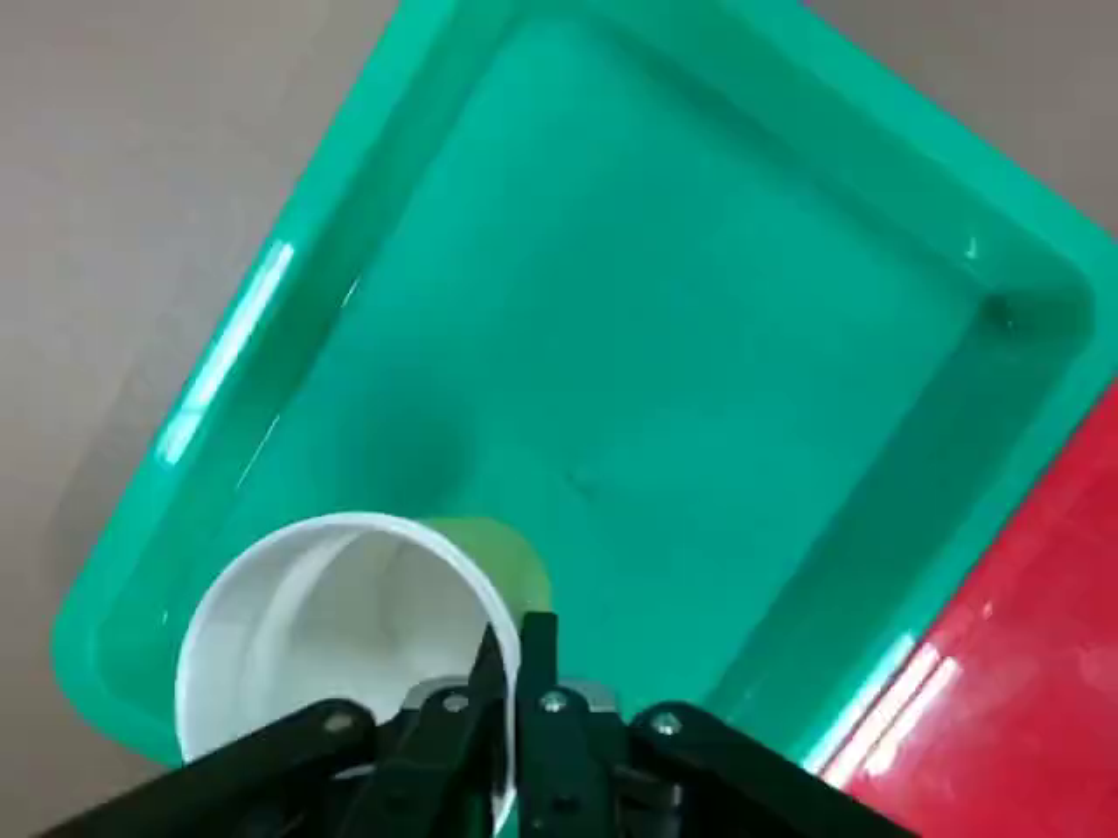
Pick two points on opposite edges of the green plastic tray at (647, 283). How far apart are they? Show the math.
Actual size ≈ 25.1 cm
Opposite edges: (257, 258), (918, 634)
Apparent size = √((918 - 257)² + (634 - 258)²) = 760 px
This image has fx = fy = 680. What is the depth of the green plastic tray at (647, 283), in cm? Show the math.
Depth = focal length × actual size / apparent size = 680 × 25.1 / 760 = 22.5 cm
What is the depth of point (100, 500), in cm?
25.1
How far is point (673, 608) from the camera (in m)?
0.265
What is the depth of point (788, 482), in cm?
25.8
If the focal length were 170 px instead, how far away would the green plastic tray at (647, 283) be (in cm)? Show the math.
Depth = focal length × actual size / apparent size = 170 × 25.1 / 760 = 5.6 cm
